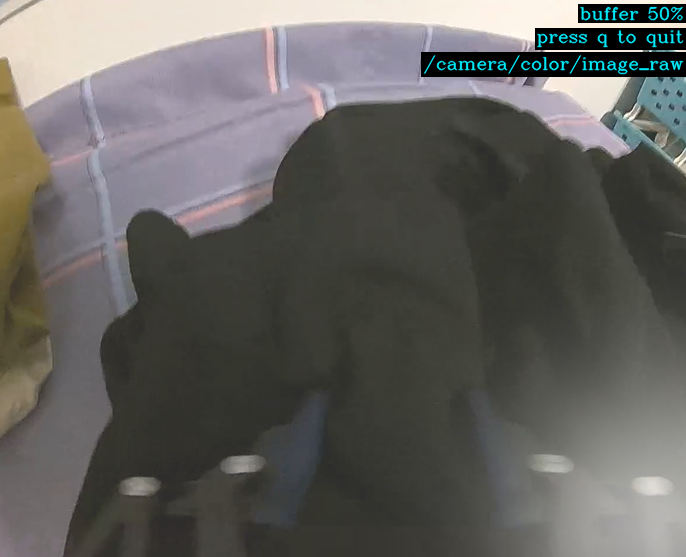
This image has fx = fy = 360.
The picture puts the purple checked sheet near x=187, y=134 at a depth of 8 inches.
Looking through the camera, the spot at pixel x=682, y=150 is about 18 inches away.
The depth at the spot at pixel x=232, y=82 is 11 inches.
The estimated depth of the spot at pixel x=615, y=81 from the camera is 20 inches.
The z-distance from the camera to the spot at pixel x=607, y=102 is 22 inches.
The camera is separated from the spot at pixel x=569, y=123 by 12 inches.
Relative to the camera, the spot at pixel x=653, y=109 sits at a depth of 19 inches.
